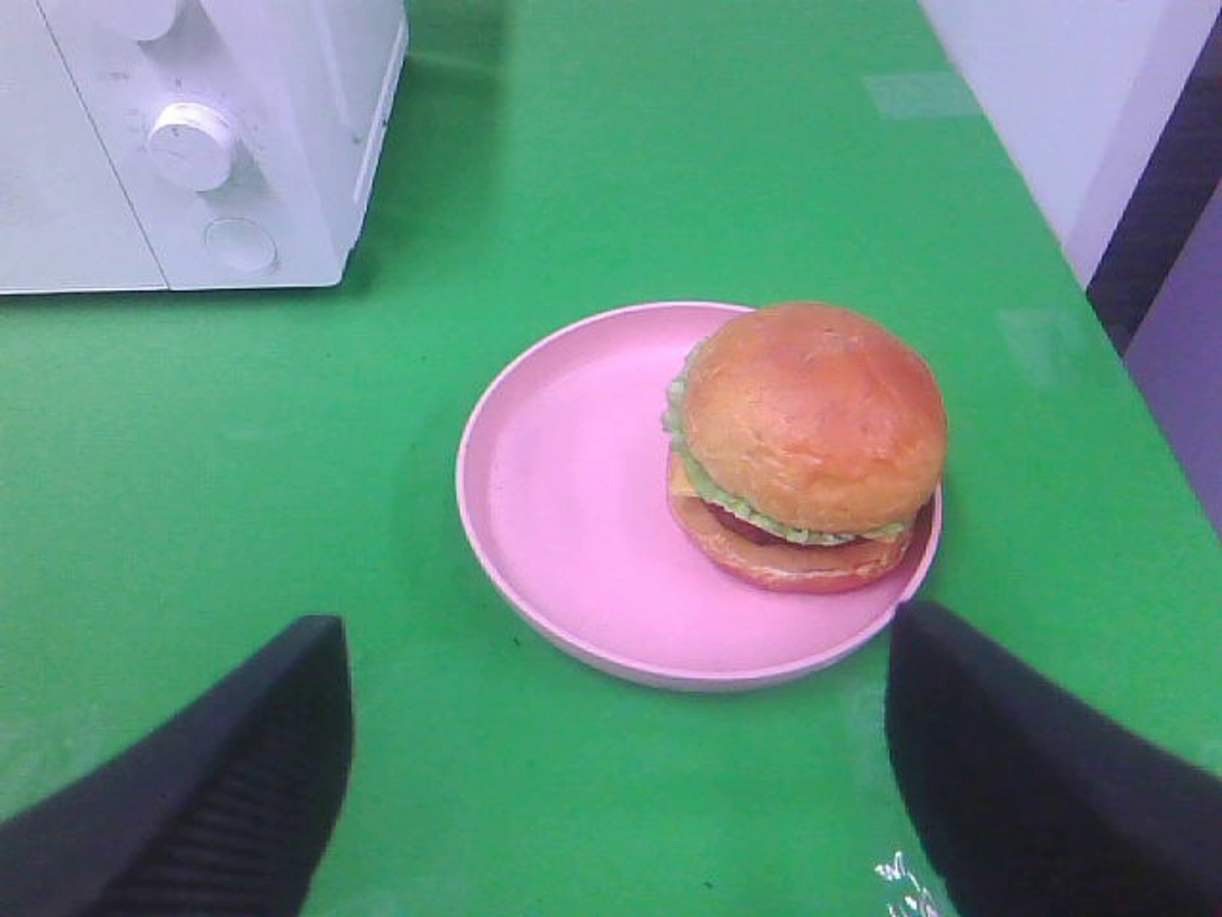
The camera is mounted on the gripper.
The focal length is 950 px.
Can you estimate how wide the burger actually is? Round it.
4 in
What's the distance from my viewpoint to the pink plate? Round it.
16 in
what depth is the burger at
Round it.
13 in
How far away does the round button @ column 193, row 142 sit from the point where this was shot? Round it.
17 in
Taking depth into account, what's the distance between the round button @ column 193, row 142 and the pink plate @ column 575, row 535? Round it.
10 in
